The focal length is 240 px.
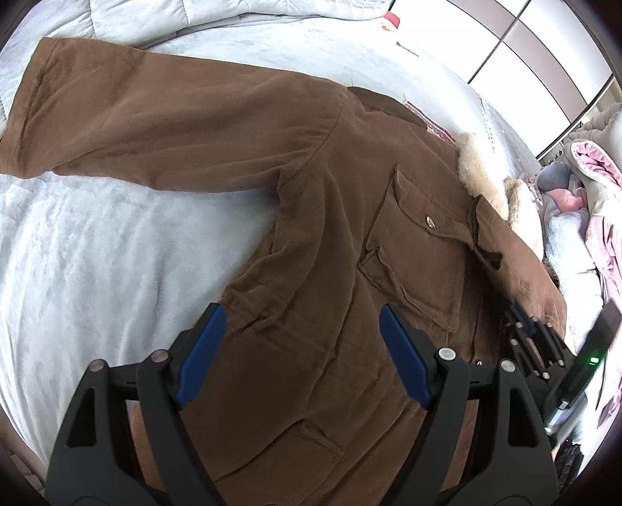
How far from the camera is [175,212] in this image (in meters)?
0.176

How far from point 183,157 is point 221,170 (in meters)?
0.041

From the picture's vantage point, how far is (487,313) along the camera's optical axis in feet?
0.682

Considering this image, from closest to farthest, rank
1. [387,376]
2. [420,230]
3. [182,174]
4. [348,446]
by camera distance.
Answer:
[348,446]
[387,376]
[182,174]
[420,230]

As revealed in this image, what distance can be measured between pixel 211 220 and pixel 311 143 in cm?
10.9

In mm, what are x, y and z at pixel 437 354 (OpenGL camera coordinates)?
(48, -39, -69)

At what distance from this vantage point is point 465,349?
184 millimetres

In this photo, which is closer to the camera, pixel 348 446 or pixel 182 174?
pixel 348 446

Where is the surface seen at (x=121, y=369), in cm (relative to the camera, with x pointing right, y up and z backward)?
(-6.6, -4.5, -5.9)

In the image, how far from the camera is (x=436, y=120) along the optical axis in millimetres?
385

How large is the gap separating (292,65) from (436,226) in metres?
0.320

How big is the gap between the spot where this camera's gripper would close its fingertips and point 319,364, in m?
0.040

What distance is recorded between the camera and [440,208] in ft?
0.766

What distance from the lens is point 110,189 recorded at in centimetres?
16.1

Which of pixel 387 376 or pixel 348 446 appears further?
pixel 387 376

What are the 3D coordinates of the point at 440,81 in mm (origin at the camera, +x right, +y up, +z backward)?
(451, 537, -546)

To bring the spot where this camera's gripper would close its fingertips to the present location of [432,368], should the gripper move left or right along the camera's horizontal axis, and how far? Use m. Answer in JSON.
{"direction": "right", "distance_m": 0.045}

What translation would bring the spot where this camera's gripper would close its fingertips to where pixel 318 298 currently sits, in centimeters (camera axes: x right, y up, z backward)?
(1.0, 0.1, -2.0)

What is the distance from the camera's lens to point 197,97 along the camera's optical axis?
0.185 meters

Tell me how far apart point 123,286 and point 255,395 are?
0.126 m

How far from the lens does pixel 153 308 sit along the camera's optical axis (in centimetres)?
14.6

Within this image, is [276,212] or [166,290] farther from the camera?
[276,212]

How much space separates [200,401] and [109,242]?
0.467 feet

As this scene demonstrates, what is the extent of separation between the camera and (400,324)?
9.1cm

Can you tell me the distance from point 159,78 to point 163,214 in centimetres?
15.9

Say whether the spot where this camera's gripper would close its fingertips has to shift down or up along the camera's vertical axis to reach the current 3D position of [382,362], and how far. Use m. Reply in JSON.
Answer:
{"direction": "down", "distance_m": 0.050}

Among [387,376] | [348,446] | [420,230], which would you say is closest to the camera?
[348,446]
